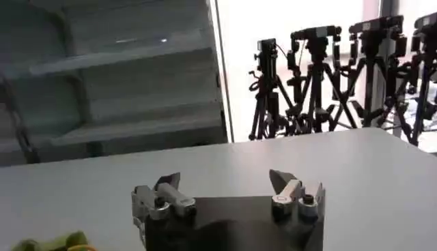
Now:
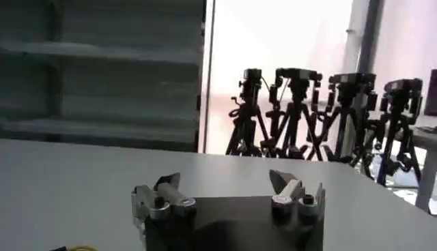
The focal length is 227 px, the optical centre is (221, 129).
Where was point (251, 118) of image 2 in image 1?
[273, 90]
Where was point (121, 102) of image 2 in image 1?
[144, 97]
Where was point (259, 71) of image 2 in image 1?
[273, 40]
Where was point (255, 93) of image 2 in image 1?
[272, 64]
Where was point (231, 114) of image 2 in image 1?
[251, 88]
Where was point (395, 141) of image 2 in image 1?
[431, 83]
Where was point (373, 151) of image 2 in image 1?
[407, 96]
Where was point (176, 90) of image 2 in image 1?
[192, 75]
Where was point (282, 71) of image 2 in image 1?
[297, 35]
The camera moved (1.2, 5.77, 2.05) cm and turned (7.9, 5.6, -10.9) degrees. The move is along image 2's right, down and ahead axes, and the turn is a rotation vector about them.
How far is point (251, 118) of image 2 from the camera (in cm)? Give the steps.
Same point in image 1: (273, 90)
Lens distortion: small
With the camera's turn undone = (273, 90) rotated by (-7.9, -5.6, 10.9) degrees = (253, 130)
Shift in y = 130 - 118 = 12 px
Pixels from centre = 130 - 129 = 1 px
Depth = (focal length * move down - pixels from centre * move ahead) / shift = (227 * 5.77 - 1 * 2.05) / 12 = (1309.79 - 2.05) / 12 = 1307.74 / 12 = 109.0 cm
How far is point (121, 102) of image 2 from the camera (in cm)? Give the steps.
Same point in image 1: (144, 97)
Lens distortion: small
With the camera's turn undone = (144, 97) rotated by (-7.9, -5.6, 10.9) degrees = (125, 111)
Shift in y = 111 - 102 = 9 px, too small to triangulate
Depth by eye ~ 138.6 cm
